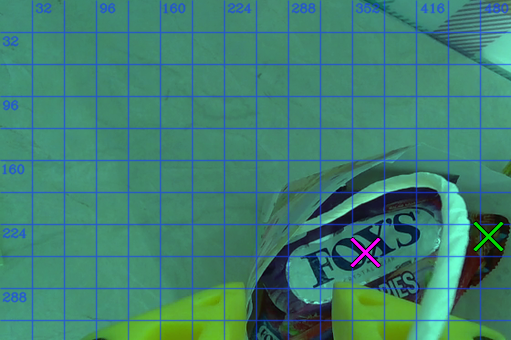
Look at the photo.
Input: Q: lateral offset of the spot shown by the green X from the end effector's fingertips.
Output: Right by 14.5 centimeters.
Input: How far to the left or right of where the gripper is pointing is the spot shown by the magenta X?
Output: Right by 4.6 centimeters.
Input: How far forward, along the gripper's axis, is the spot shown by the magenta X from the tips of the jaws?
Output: 9.9 centimeters.
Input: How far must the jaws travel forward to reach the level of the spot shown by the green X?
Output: 14.0 centimeters.
